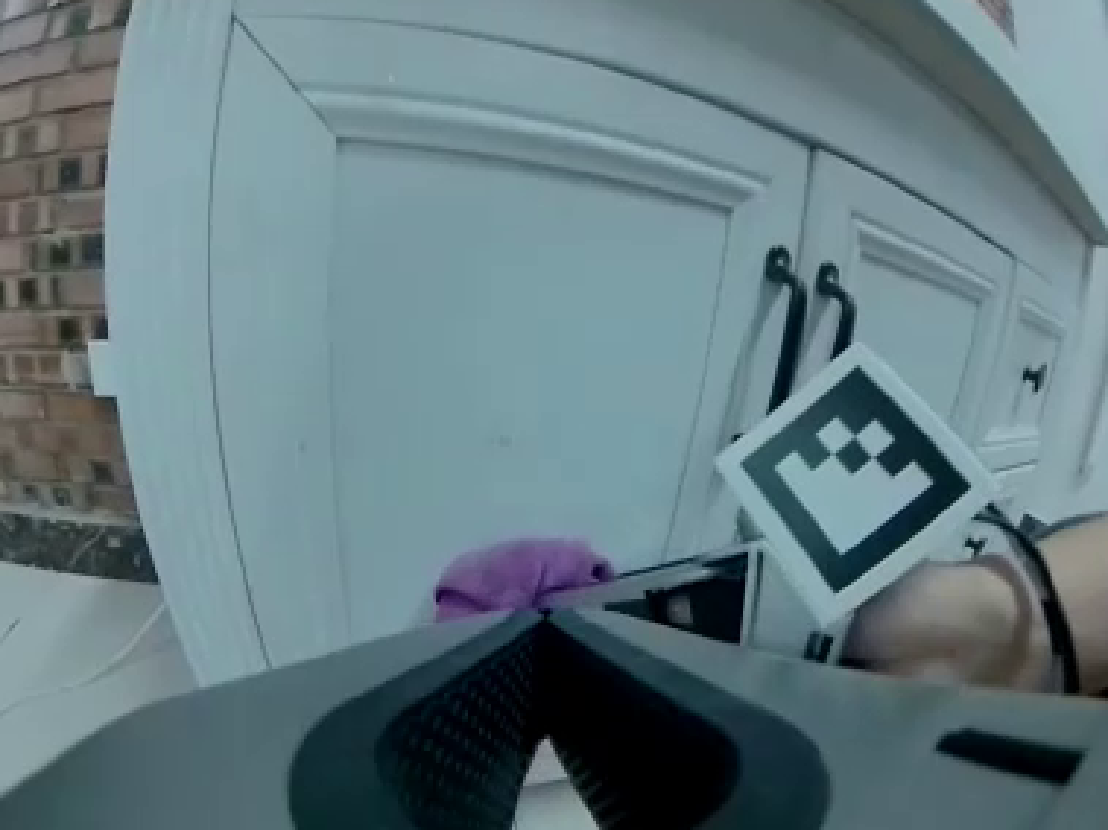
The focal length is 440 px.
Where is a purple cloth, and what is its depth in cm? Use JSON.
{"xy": [510, 577], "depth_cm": 21.0}
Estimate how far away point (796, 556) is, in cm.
11.7
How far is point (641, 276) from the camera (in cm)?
20.3
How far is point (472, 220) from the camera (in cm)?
17.6
